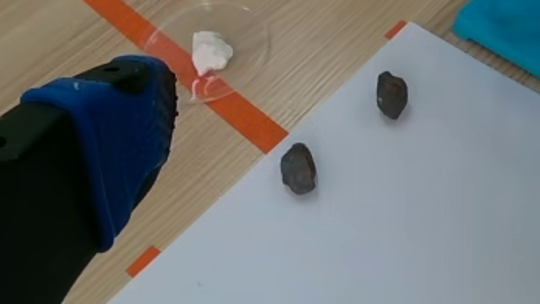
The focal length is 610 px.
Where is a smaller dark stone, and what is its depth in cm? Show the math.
Location: (298, 172)
Edges: (298, 143), (298, 194)
Apparent span = 194 − 143 = 51 px
Physical span ≈ 2.9 cm
Depth = focal length × physical span ÷ apparent span = 610 × 2.9 ÷ 51 = 34.7 cm
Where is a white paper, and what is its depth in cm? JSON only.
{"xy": [453, 293], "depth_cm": 30.7}
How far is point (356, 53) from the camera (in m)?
0.410
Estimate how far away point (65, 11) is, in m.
0.469
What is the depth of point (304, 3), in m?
0.444
